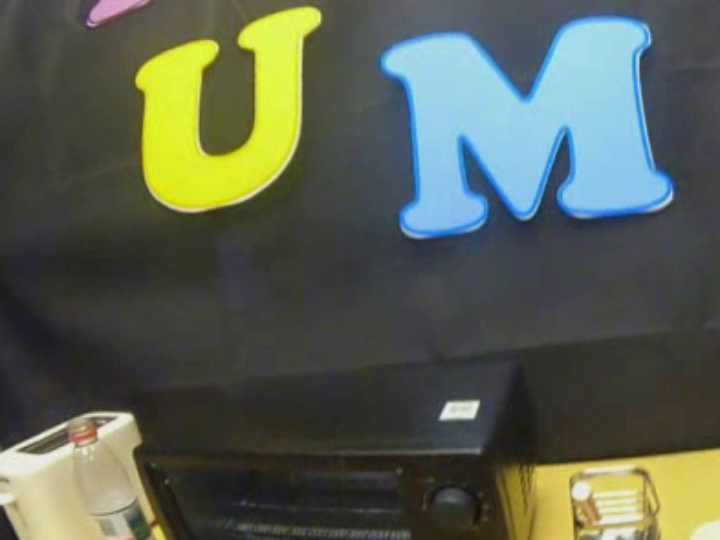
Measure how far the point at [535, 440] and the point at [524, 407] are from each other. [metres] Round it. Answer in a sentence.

The Euclidean distance from the point at [535, 440] to the point at [524, 407] measures 0.16 metres.

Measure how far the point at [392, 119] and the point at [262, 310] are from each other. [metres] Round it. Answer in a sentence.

The Euclidean distance from the point at [392, 119] to the point at [262, 310] measures 0.36 metres.

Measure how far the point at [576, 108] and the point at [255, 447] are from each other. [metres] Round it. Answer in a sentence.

The Euclidean distance from the point at [576, 108] to the point at [255, 447] measures 0.58 metres.

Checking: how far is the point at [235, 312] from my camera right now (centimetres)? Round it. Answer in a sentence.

The point at [235, 312] lies at roughly 89 centimetres from the camera.

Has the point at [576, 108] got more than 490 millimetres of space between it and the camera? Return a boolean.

true

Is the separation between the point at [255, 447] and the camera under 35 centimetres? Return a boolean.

false

